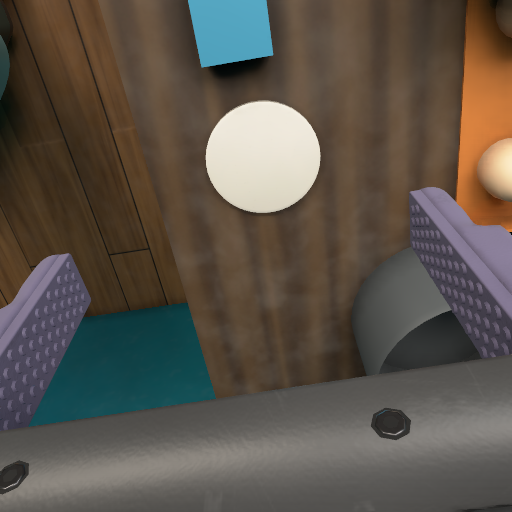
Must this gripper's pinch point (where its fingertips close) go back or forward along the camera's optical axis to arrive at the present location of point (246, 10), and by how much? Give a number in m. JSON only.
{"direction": "forward", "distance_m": 0.207}

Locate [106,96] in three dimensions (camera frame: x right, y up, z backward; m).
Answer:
(-0.390, 0.416, -1.200)

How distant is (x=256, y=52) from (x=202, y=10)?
5.2 cm

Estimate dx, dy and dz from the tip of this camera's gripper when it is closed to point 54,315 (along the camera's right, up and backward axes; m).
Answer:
(-0.054, -0.020, 0.017)

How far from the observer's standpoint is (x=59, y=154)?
1.276 meters

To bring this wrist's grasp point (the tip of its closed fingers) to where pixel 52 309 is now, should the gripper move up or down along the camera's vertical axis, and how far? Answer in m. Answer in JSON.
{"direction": "down", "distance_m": 0.018}

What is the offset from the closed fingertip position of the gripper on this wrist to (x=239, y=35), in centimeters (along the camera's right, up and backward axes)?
(-0.8, 17.4, -21.6)

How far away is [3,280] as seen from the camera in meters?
1.481

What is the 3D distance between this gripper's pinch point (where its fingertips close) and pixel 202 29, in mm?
281

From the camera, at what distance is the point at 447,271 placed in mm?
120

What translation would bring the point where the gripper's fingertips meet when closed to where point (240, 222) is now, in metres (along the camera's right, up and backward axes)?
(-0.011, 0.033, -0.328)

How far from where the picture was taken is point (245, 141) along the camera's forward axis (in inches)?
16.98

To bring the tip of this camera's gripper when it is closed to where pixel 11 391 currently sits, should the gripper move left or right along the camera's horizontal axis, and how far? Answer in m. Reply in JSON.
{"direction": "left", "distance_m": 0.054}

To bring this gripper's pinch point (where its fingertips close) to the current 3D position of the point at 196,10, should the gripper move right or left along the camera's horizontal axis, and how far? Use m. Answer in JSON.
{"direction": "left", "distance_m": 0.041}

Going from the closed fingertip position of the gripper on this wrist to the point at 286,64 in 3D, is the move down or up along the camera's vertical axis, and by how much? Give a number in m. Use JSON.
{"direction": "up", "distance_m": 0.166}

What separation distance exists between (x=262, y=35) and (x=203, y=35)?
47mm

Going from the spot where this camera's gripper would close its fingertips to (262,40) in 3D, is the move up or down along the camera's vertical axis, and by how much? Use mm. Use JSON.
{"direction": "up", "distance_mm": 171}

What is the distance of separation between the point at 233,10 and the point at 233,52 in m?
0.030

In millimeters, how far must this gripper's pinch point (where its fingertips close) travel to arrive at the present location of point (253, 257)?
349

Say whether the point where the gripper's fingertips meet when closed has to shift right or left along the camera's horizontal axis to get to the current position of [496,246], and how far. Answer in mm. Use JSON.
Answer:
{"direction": "right", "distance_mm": 61}
